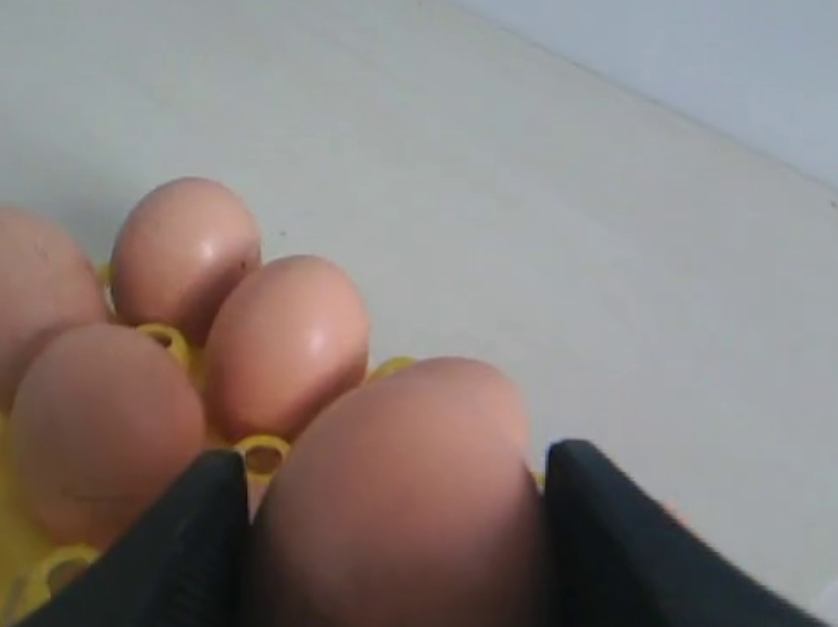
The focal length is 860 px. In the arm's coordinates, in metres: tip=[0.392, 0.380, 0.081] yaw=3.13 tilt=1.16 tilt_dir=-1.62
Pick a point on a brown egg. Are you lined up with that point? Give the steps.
Brown egg: pixel (394, 558)
Where the gripper would land if lowered straight down: (393, 512)
Gap right in the image ≈ -0.002 m
Gap up in the image ≈ -0.017 m
Image right, in the arm's axes = (cos(yaw), sin(yaw)) = (cos(3.13), sin(3.13)) = (-1.000, 0.012)
Image up, in the arm's axes = (-sin(yaw), cos(yaw)) = (-0.012, -1.000)
Move = gap right * image right + gap up * image up = -0.002 * (-1.000, 0.012) + (-0.017) * (-0.012, -1.000) = (0.002, 0.017) m
New position = tip + move = (0.392, 0.380) + (0.002, 0.017) = (0.394, 0.397) m
Length of the move = sqrt(0.002^2 + 0.017^2) = 0.017 m
Lined up (within 0.02 m)? 0.017 < 0.02, so yes
